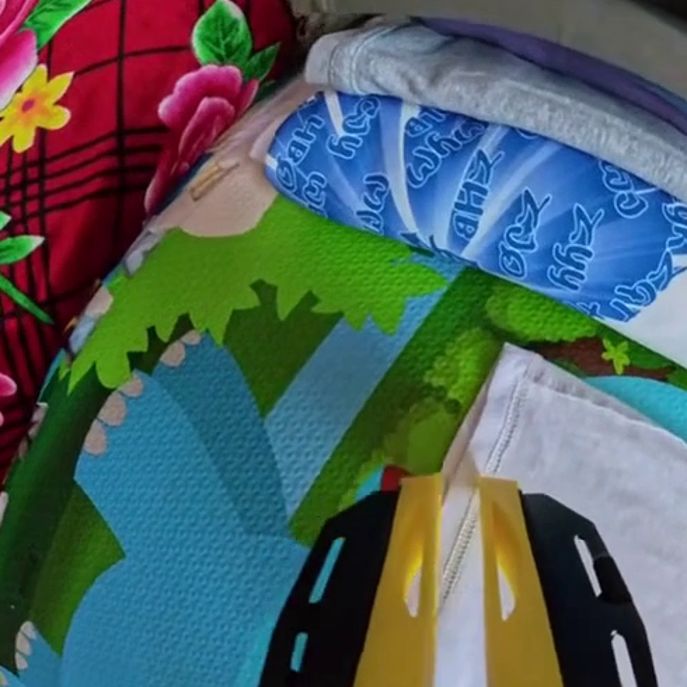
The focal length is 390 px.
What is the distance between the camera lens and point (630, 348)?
0.764 feet

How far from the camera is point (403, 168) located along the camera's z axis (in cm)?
24.4

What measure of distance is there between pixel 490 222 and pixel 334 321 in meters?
0.124

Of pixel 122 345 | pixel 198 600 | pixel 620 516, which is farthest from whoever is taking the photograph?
pixel 122 345

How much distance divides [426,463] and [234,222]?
269mm

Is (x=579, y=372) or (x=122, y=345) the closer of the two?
(x=579, y=372)

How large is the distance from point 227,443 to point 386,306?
0.470 feet

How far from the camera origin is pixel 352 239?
323 millimetres

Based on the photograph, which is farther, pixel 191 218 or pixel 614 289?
pixel 191 218

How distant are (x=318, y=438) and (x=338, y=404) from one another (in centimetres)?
2.5

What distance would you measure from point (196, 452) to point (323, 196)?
192 mm

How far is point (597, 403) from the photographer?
21.5 cm

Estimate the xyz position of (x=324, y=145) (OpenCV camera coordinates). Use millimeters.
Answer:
(-19, -135, 266)

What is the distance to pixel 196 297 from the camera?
330 millimetres

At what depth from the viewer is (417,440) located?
9.30 inches

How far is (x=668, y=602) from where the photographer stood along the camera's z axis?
145 millimetres

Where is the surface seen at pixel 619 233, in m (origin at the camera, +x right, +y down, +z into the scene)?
(0.142, -0.072, 0.186)

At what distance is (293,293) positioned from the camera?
30.9 centimetres

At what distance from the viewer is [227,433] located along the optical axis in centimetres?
27.0

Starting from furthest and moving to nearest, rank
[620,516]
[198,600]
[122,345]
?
[122,345]
[198,600]
[620,516]

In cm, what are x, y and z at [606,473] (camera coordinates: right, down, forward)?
(15.9, 7.1, 19.4)

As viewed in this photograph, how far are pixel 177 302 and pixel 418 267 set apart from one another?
19.5 cm

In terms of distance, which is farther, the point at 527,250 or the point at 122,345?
the point at 122,345
